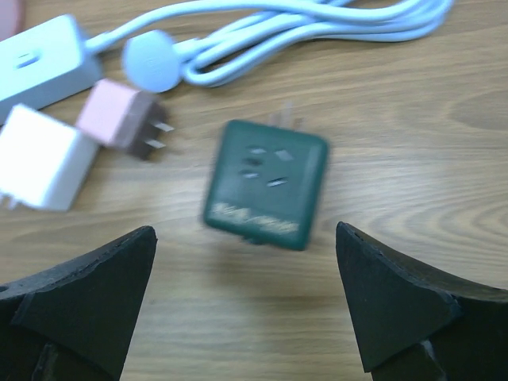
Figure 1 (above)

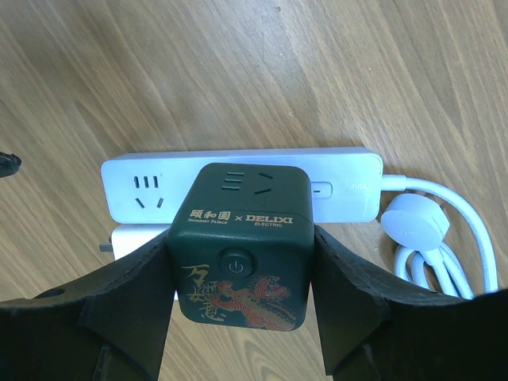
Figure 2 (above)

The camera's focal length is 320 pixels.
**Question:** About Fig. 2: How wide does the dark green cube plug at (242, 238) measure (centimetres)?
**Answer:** 5.5

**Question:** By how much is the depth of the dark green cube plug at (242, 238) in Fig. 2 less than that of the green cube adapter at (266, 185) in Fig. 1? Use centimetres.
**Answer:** 3.5

